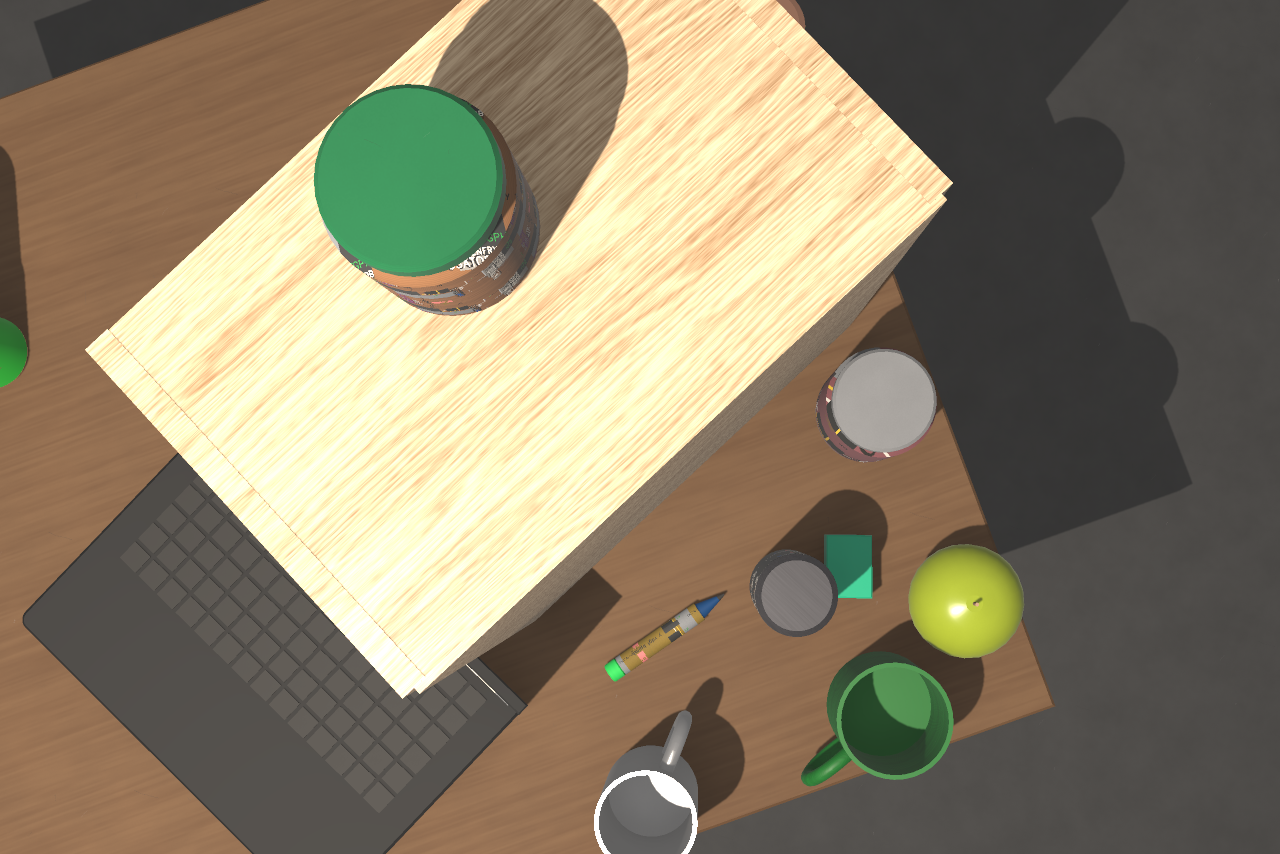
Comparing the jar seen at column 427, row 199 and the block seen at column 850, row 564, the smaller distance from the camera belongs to the jar.
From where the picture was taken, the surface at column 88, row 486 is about 46.9 in away.
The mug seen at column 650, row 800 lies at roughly 45.6 in from the camera.
